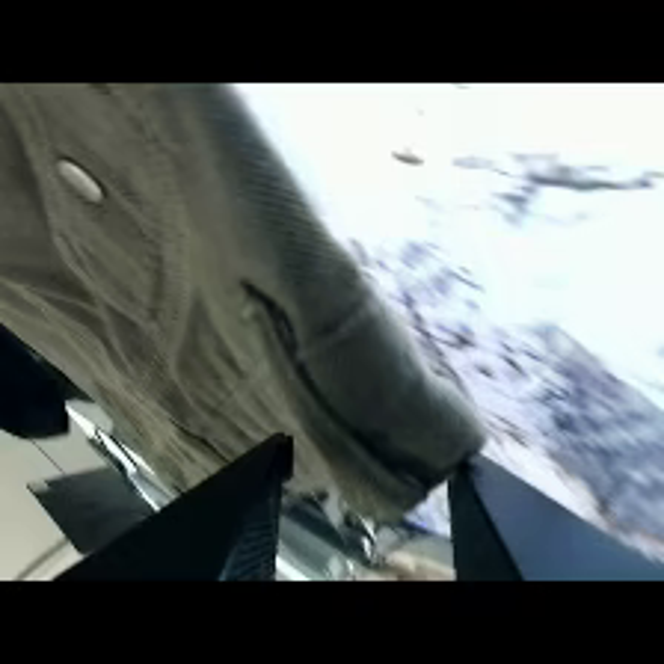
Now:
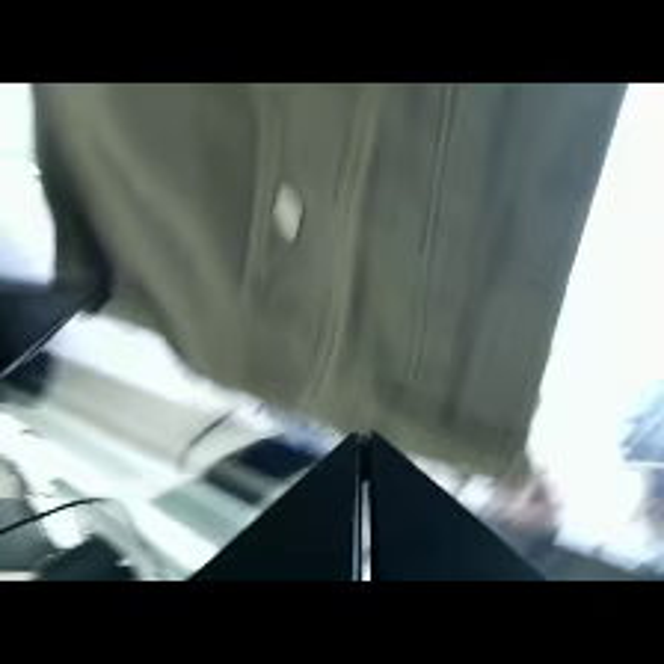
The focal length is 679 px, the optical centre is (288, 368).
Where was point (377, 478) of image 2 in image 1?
on the gripper
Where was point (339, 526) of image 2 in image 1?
on the gripper
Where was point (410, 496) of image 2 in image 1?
on the gripper
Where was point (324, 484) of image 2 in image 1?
on the gripper
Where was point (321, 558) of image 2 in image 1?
on the gripper
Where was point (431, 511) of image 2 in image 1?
on the gripper
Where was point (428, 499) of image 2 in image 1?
on the gripper
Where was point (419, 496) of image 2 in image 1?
on the gripper
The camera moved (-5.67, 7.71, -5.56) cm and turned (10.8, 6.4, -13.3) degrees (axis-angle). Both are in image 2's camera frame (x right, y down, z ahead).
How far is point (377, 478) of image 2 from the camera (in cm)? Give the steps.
In image 1: it moves with the camera, so can't triangulate
Depth by eye ≈ 13.6 cm
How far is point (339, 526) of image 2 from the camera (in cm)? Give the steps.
In image 1: it moves with the camera, so can't triangulate
Depth by eye ≈ 11.3 cm
